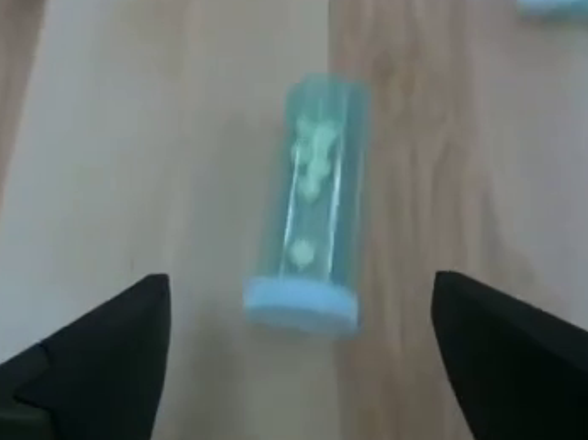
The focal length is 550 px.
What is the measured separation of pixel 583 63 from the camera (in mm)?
182

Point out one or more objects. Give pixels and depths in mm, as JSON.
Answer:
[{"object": "teal bottle", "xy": [309, 207], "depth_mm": 146}]

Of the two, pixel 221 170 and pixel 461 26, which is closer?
pixel 221 170

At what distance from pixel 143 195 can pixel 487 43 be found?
4.67 inches

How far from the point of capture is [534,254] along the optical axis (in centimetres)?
15.8

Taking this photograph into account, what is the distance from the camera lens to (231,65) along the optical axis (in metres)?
0.16

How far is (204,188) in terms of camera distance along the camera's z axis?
5.87 inches

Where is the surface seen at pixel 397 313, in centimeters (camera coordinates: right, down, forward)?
(2.7, 2.4, 14.7)

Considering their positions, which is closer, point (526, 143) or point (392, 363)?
point (392, 363)

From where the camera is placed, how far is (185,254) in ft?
0.47

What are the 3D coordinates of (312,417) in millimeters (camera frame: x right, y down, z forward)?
(4, 48, 135)

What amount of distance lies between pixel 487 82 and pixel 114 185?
117 mm

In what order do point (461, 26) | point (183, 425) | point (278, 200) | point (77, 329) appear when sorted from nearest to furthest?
point (77, 329) → point (183, 425) → point (278, 200) → point (461, 26)

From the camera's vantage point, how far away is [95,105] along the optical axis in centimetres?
15.2

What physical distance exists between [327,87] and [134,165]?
0.06 m

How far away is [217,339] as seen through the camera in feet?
0.45

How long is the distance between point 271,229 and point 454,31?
0.297ft

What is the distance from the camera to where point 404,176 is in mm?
159
